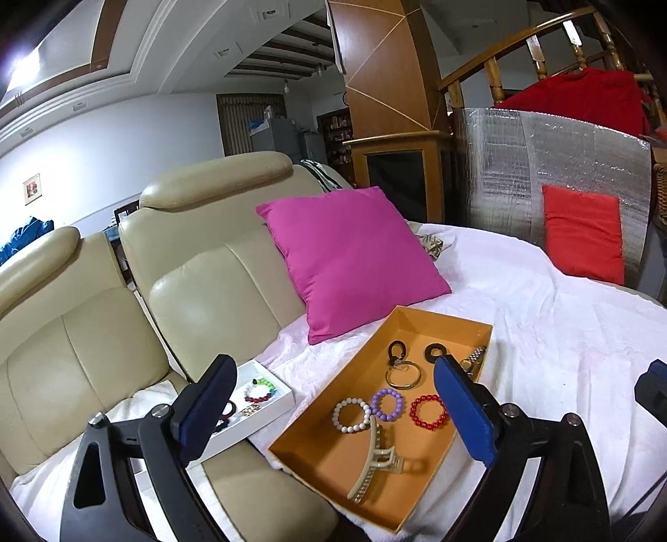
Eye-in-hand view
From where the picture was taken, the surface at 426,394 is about 36.8 cm away.
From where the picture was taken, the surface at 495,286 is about 62.3 cm away.
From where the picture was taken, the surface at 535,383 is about 31.6 cm away.
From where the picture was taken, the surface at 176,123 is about 285.4 cm away.
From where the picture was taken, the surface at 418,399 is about 35.7 cm away.
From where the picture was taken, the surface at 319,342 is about 55.0 cm away.
